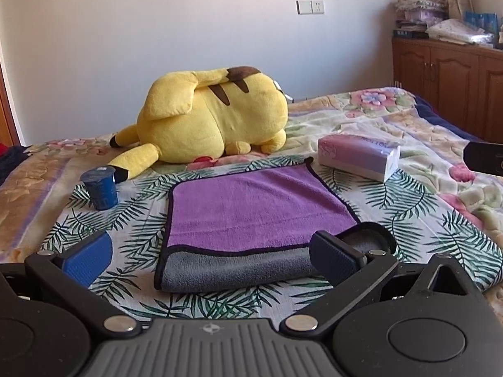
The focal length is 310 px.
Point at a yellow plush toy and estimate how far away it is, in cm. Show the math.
Pixel: (192, 116)
Endpoints: (186, 71), (202, 156)
Size in the image = √((202 - 186)² + (156 - 71)²) = 86 px
Actual size ≈ 21.7 cm
Depth = focal length × actual size / size in the image = 310 × 21.7 / 86 = 78.2 cm
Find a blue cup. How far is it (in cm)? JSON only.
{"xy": [98, 181], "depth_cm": 52.4}
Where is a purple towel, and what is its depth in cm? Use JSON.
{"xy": [243, 229], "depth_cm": 43.9}
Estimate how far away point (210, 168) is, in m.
0.666
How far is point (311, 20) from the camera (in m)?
1.615
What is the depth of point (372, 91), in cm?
104.8
